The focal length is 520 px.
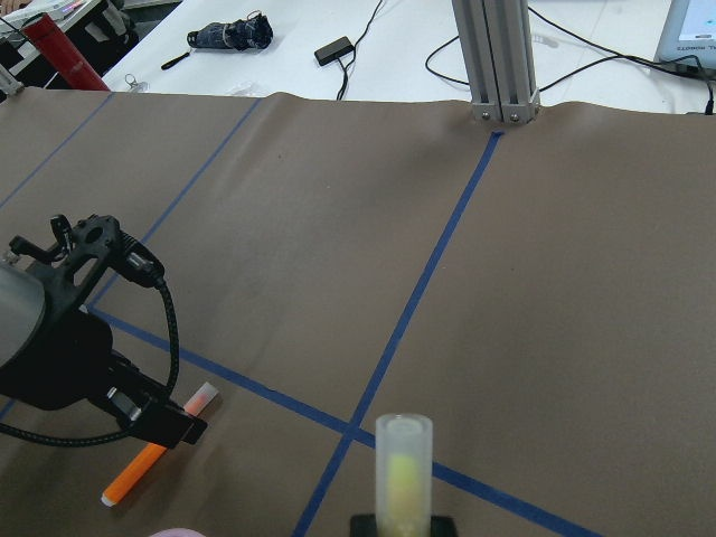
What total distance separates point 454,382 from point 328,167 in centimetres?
33.1

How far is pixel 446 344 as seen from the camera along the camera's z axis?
439 mm

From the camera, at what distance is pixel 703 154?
460mm

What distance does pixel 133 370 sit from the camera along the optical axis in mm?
395

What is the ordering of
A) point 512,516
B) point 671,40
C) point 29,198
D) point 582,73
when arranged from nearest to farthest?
point 512,516
point 671,40
point 582,73
point 29,198

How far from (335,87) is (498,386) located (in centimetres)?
70.1

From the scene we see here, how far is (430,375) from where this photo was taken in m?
0.427

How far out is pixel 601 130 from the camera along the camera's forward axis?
51.8 centimetres

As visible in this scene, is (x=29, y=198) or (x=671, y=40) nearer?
(x=671, y=40)

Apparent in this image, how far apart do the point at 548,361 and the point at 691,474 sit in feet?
0.374

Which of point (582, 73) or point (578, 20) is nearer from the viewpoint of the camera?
point (582, 73)

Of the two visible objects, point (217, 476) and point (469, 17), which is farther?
point (469, 17)

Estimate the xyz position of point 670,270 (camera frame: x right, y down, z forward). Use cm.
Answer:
(24.8, 0.3, 40.8)

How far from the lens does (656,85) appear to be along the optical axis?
0.670 m

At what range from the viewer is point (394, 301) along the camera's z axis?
48.4 centimetres

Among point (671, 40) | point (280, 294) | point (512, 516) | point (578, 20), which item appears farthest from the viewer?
point (578, 20)

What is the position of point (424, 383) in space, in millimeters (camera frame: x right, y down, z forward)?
(55, 96, 425)

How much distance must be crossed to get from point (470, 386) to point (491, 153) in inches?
10.42

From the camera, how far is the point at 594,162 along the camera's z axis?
49.8cm

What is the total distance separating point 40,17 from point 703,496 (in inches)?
52.58

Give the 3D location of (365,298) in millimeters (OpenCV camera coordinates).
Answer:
(7, 30, 499)

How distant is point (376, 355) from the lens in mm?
456

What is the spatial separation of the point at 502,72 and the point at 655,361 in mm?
313
